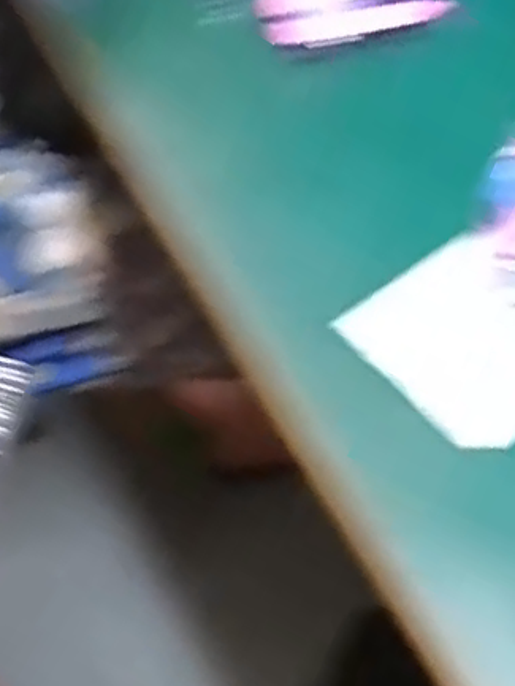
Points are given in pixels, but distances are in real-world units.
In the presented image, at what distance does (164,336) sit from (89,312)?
0.217ft

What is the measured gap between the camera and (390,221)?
2.189ft

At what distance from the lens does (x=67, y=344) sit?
0.756m

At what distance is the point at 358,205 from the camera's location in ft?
2.174

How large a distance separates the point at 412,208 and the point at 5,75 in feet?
1.518

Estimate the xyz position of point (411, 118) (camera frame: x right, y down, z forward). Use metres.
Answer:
(0.111, -0.160, 0.649)

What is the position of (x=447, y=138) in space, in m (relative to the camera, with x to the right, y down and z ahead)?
(0.138, -0.147, 0.653)

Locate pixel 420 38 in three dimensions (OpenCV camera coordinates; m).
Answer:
(0.113, -0.208, 0.626)

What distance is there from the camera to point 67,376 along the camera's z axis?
76.3 cm

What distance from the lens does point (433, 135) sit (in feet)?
2.146

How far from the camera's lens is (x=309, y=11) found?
526 millimetres

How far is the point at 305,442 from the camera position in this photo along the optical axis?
1.269 ft

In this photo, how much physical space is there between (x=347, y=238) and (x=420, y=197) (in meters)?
0.062

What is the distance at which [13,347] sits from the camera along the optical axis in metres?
0.741

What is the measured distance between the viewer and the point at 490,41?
24.85 inches

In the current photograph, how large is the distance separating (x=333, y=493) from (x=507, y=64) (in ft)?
1.276
